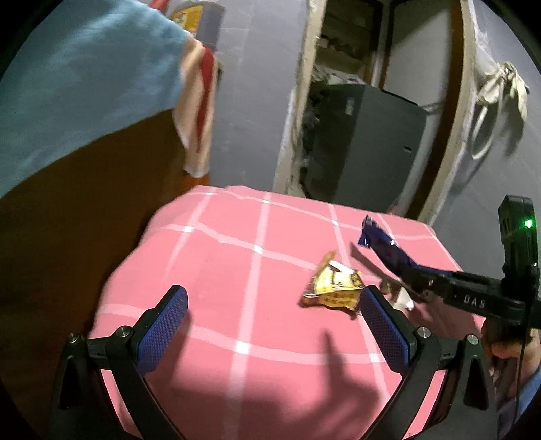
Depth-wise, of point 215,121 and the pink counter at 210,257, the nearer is the pink counter at 210,257.
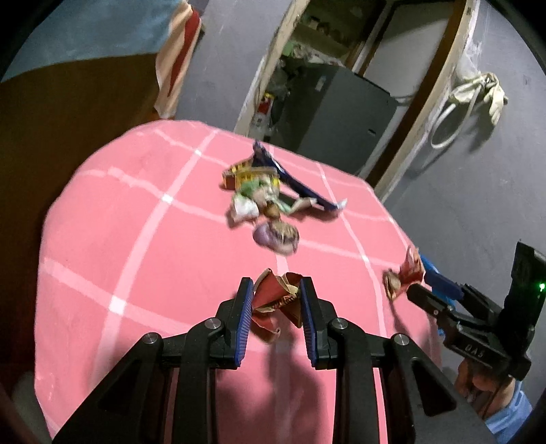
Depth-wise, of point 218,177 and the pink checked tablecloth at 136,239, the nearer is the pink checked tablecloth at 136,239.
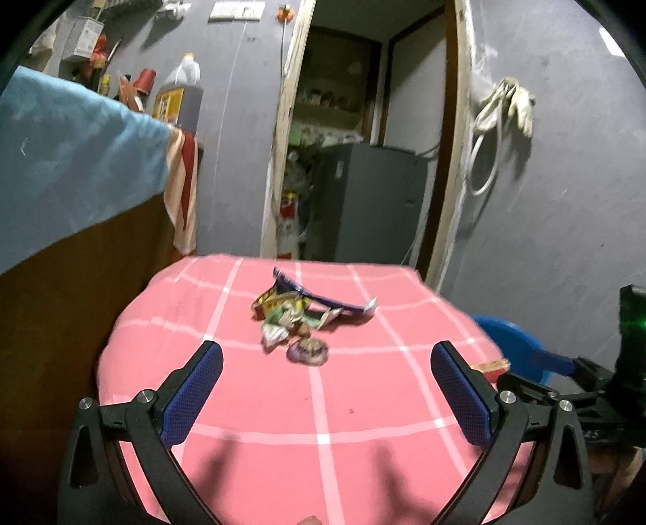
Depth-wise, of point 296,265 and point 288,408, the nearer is point 288,408.
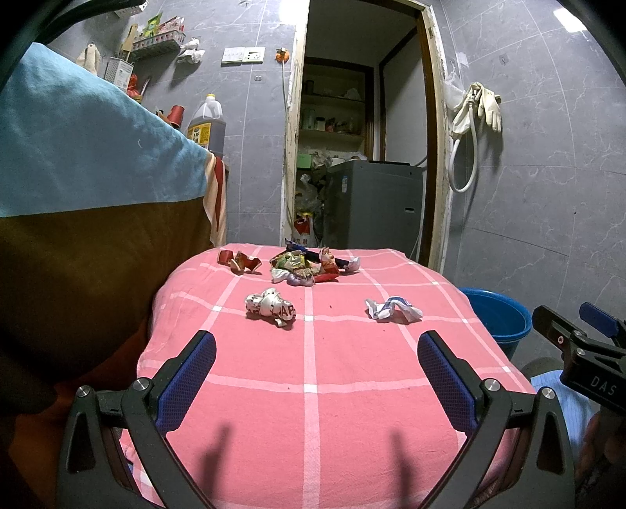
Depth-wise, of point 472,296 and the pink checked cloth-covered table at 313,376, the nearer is the pink checked cloth-covered table at 313,376.
